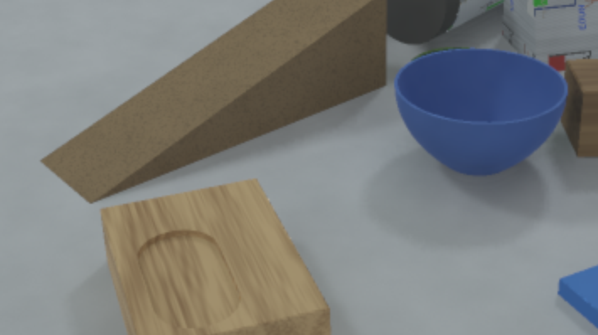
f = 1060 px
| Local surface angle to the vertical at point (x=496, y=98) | 33° |
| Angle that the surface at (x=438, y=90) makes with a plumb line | 27° |
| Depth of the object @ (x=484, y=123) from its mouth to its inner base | 4 centimetres |
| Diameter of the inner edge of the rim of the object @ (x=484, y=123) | 8 centimetres |
